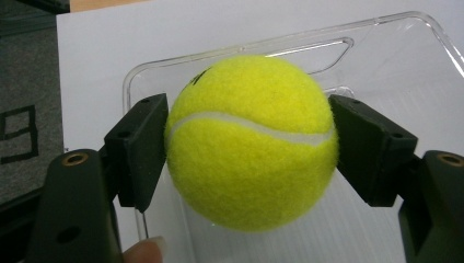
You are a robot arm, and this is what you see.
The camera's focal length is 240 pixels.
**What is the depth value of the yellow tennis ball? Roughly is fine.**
8cm

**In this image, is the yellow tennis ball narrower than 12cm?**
Yes

